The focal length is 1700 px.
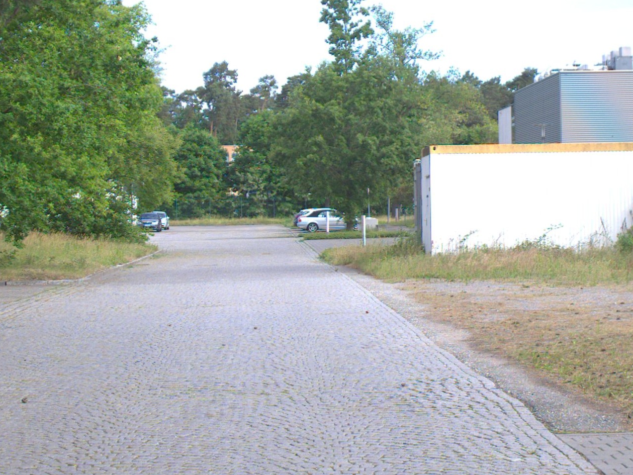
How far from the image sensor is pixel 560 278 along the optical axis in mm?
31506

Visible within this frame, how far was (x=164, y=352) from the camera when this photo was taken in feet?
59.4

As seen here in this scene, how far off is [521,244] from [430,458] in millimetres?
28316

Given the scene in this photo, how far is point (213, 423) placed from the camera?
12.0 meters

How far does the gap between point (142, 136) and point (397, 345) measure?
4632 centimetres

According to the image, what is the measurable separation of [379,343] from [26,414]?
6.88 meters

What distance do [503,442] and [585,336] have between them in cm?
830

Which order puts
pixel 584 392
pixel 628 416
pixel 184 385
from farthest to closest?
pixel 184 385 > pixel 584 392 > pixel 628 416

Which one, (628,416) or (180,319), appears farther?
(180,319)

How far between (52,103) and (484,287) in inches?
453

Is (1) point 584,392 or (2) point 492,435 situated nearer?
(2) point 492,435

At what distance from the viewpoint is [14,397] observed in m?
14.0

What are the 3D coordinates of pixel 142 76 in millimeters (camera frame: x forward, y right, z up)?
(39503, -4041, 3707)

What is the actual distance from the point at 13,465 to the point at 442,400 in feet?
13.0

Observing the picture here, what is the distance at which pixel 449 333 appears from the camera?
19878mm

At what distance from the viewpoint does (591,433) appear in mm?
11351

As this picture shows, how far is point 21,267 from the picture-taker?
3873 centimetres

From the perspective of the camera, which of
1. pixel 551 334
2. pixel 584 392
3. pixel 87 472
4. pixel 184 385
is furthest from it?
pixel 551 334

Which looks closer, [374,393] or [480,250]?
[374,393]

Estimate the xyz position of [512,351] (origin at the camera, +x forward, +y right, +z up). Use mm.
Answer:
(17517, 2011, -1163)

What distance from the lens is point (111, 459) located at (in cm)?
1028

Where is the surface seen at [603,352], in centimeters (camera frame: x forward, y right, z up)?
(1701, 286, -113)

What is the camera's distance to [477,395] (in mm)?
13327
